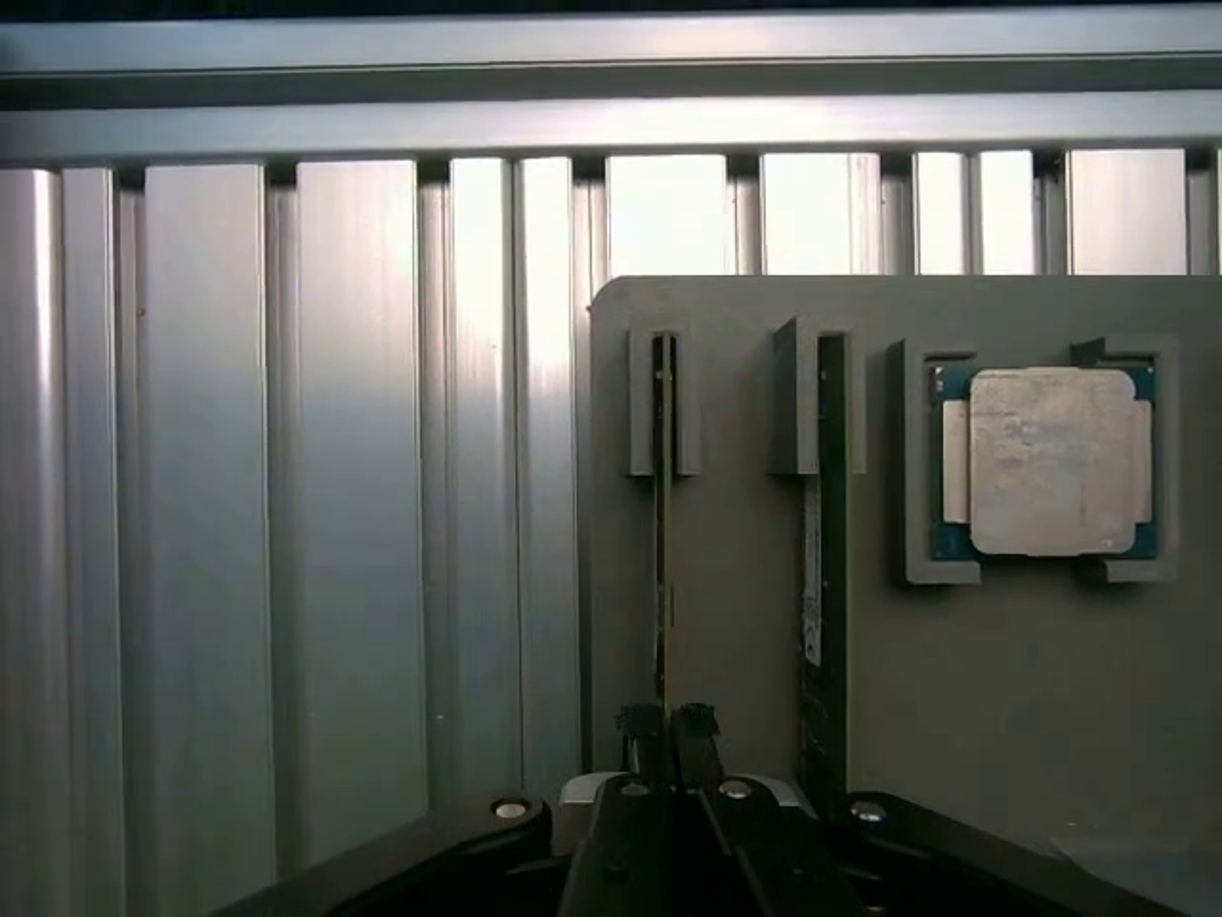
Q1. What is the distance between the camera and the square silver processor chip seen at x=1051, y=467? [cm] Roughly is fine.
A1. 17 cm

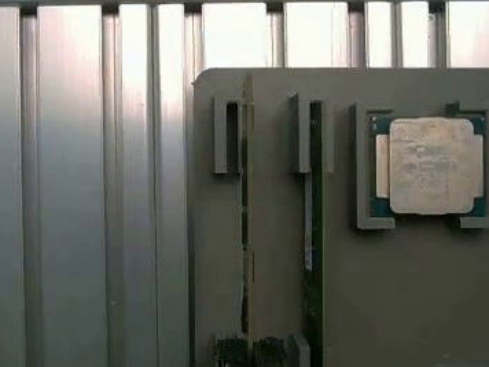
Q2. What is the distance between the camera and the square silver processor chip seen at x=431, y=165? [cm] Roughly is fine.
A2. 24 cm

